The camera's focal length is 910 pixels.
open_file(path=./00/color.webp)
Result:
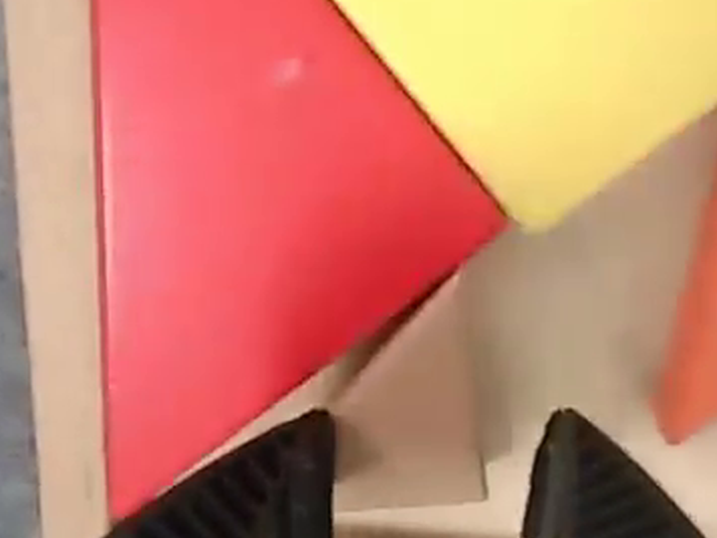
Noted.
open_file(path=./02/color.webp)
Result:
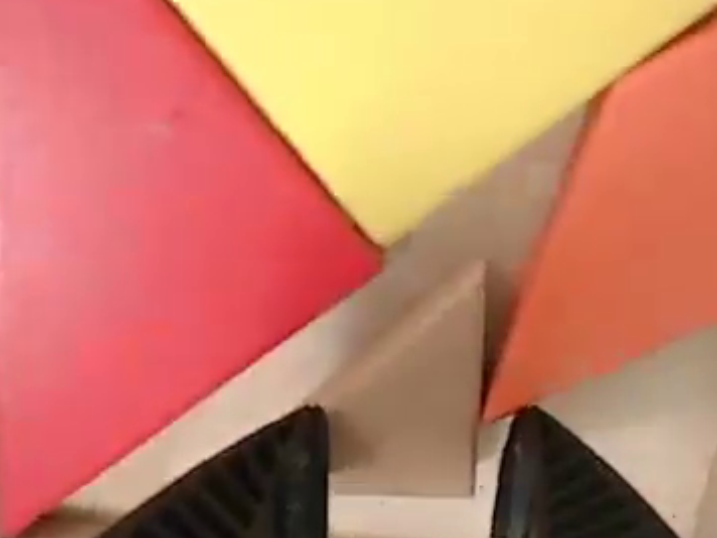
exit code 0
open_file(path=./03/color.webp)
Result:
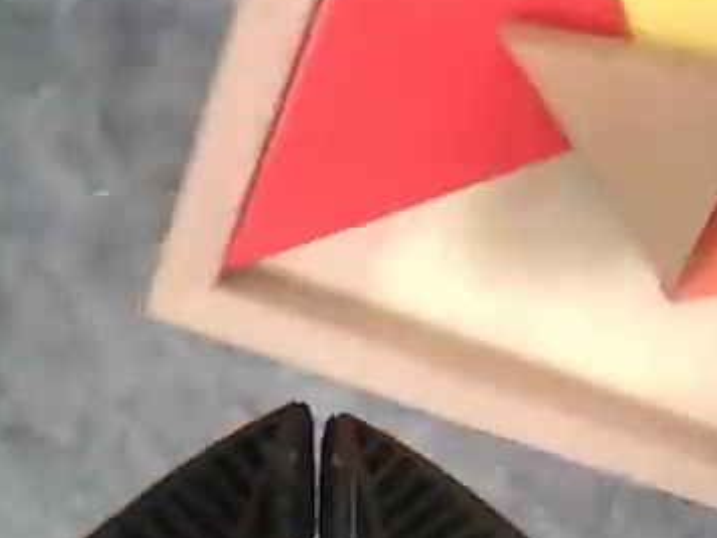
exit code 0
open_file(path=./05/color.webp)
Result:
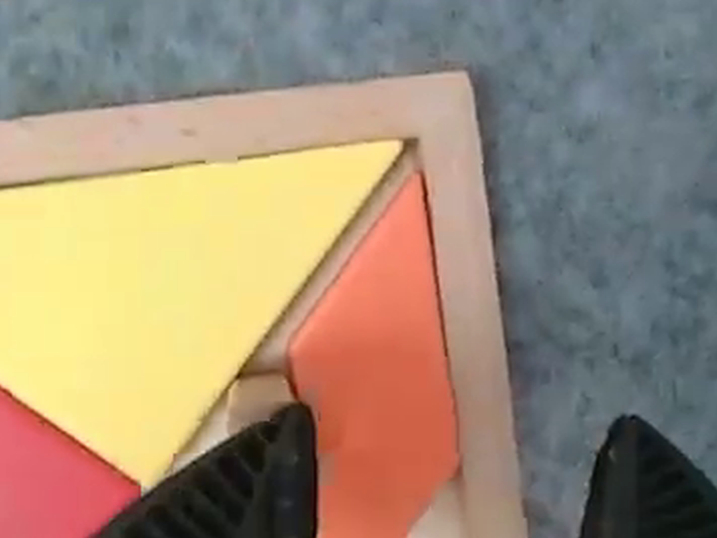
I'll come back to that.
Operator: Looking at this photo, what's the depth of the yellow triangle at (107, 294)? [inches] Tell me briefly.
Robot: Depth: 5.7 in.
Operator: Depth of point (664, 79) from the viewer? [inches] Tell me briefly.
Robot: I'd estimate 6.5 in.
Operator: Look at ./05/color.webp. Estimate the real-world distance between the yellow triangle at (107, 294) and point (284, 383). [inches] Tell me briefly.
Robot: That's roughly 1.2 in.
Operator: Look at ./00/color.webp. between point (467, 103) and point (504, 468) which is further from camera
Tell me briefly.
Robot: My answer is point (504, 468).
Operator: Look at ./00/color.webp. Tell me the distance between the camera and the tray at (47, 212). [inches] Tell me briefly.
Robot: The tray at (47, 212) sits about 4.4 in away.
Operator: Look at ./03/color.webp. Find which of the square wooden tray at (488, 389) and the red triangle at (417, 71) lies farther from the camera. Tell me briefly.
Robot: Probably the square wooden tray.
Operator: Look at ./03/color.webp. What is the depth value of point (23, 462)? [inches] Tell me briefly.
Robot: Close to 7.4 in.
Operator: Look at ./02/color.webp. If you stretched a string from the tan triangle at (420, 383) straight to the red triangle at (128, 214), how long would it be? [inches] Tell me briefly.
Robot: The distance is about 1.7 in.
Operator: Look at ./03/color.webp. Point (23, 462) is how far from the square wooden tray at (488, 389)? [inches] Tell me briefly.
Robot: 3.9 in
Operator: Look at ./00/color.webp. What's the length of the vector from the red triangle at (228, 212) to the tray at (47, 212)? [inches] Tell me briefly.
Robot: ~0.9 in
